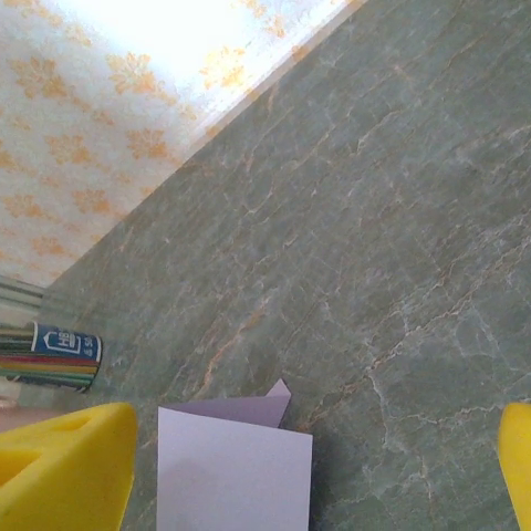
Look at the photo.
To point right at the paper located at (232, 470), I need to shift 2 inches to the left and 5 inches down.
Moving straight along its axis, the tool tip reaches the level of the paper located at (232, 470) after 4 inches.
